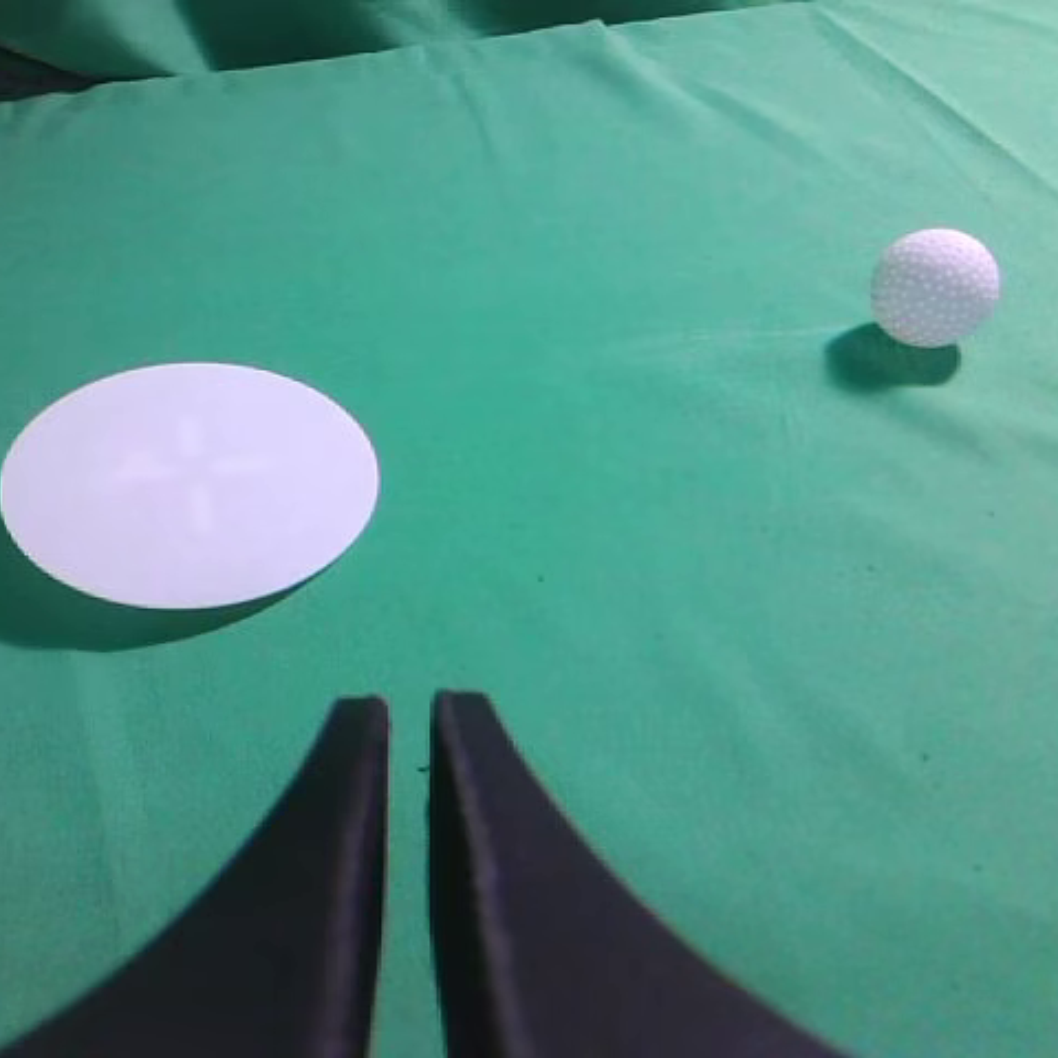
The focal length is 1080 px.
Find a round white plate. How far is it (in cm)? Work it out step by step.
Pixel: (177, 486)
Endpoints: (1, 486), (378, 486)
Span in the image = 378 − 1 = 377 px
Actual span ≈ 11.6 cm
Depth = focal length × actual span ÷ span in the image = 1080 × 11.6 ÷ 377 = 33.2 cm
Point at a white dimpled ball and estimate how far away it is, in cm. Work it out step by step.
Pixel: (935, 292)
Endpoints: (936, 230), (936, 347)
Span in the image = 347 − 230 = 117 px
Actual span ≈ 3.9 cm
Depth = focal length × actual span ÷ span in the image = 1080 × 3.9 ÷ 117 = 36.0 cm
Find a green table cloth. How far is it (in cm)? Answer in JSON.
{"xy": [759, 563], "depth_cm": 30.7}
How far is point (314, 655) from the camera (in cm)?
29.4
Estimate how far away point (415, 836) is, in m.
0.250
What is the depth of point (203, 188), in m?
0.535
